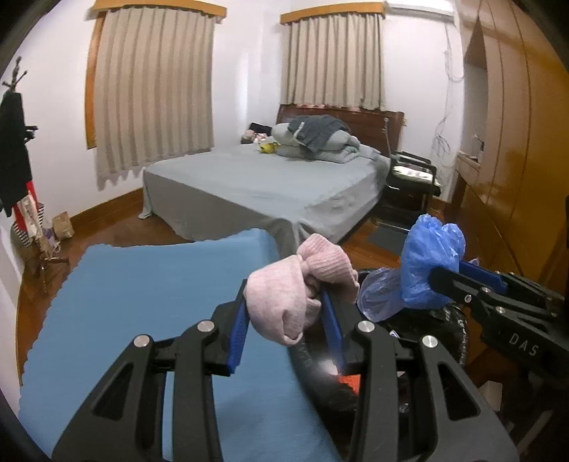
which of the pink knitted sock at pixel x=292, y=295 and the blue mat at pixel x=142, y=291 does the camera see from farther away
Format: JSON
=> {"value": "blue mat"}
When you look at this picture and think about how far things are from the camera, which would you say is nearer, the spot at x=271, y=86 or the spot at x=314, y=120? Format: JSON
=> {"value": "spot at x=314, y=120"}
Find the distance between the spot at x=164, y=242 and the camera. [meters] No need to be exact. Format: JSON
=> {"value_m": 1.5}
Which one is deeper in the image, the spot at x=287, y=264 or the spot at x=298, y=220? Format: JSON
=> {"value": "spot at x=298, y=220"}
